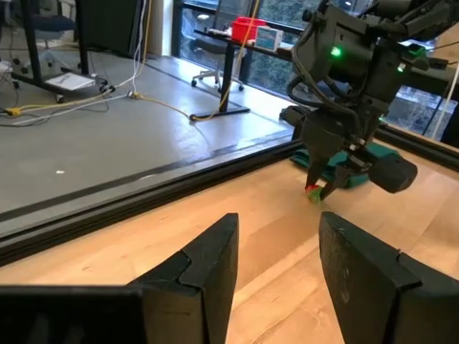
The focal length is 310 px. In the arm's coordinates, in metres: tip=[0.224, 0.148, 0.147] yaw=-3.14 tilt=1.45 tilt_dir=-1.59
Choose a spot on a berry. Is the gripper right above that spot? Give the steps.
Berry: pixel (314, 192)
Going straight down, the gripper lands: below the picture
Error right in the picture ≈ 0.104 m
Error up in the picture ≈ 0.290 m
Picture right, in the arm's axes = (cos(yaw), sin(yaw)) = (cos(-3.14), sin(-3.14)) = (-1.000, -0.002)
Picture up, in the arm's axes = (-sin(yaw), cos(yaw)) = (0.002, -1.000)
Move = error right · picture right + error up · picture up = 0.104 · (-1.000, -0.002) + 0.290 · (0.002, -1.000) = (-0.103, -0.290) m
Target = tip + move = (0.224, 0.148) + (-0.103, -0.290) = (0.121, -0.142) m
Length of the move = √((-0.103)² + (-0.290)²) = 0.308 m
Lined up (within 0.02 m)? 0.308 ≥ 0.02, so no
